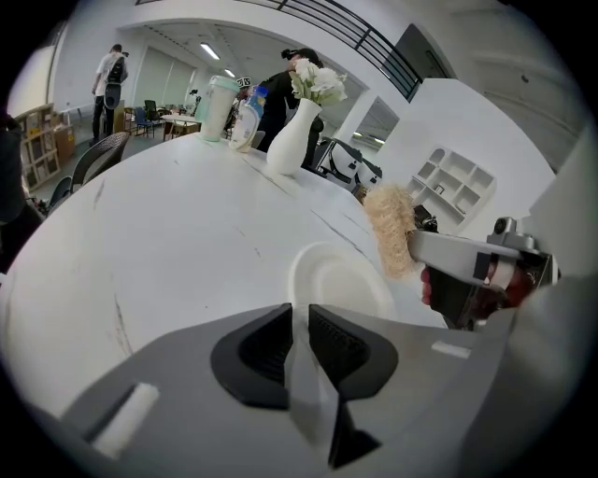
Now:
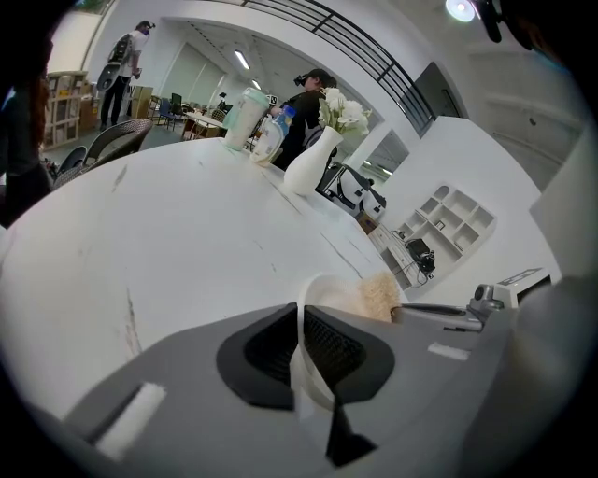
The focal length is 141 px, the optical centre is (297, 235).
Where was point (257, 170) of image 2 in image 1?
[238, 157]
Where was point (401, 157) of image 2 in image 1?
[391, 124]
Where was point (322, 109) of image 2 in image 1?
[295, 82]
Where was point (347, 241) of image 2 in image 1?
[341, 215]
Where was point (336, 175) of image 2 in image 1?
[327, 150]
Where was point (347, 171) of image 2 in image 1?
[337, 145]
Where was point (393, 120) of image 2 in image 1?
[378, 87]
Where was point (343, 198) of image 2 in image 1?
[337, 173]
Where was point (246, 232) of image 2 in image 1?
[227, 222]
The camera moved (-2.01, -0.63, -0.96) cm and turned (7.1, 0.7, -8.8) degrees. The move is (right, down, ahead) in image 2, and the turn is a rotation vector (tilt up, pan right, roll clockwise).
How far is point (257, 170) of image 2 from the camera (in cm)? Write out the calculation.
Match in image 1: (238, 157)
Lens distortion: too large to triangulate
Depth ≈ 36.6 cm
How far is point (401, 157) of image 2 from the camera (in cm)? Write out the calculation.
Match in image 1: (391, 124)
Lens distortion: too large to triangulate
Depth ≈ 300.1 cm
